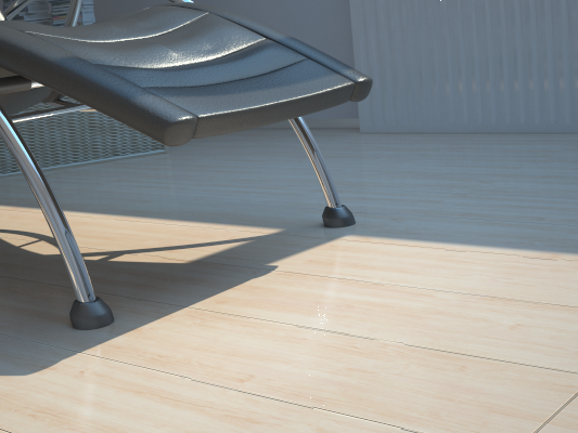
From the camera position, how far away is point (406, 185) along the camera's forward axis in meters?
2.64

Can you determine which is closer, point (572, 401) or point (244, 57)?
point (572, 401)

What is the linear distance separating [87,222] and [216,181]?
0.56m

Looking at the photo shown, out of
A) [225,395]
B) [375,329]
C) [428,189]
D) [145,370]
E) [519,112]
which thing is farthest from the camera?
[519,112]

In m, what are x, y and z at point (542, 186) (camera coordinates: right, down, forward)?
(0.63, -0.08, 2.46)

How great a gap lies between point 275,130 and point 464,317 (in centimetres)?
265

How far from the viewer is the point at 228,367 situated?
1411 millimetres

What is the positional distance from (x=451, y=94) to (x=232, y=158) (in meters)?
0.82

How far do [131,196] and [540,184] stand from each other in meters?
1.17

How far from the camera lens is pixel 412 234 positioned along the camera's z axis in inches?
82.6

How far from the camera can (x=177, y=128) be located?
5.15ft

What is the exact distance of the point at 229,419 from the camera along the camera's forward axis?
123 centimetres

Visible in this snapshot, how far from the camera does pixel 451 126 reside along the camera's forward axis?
11.5 ft

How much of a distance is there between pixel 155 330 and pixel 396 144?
1931mm

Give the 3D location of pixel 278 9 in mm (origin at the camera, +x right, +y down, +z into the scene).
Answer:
(-46, -871, 4015)

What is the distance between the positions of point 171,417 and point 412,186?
1.49 m

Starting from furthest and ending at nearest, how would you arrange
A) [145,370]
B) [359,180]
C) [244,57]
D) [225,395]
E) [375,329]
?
[359,180] → [244,57] → [375,329] → [145,370] → [225,395]

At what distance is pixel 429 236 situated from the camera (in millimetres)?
2064

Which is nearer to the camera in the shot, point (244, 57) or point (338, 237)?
point (244, 57)

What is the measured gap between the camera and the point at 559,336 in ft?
4.68

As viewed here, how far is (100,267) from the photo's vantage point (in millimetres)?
2053

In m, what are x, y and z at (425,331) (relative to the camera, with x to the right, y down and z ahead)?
(0.21, 0.18, 1.49)

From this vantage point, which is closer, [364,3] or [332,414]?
[332,414]
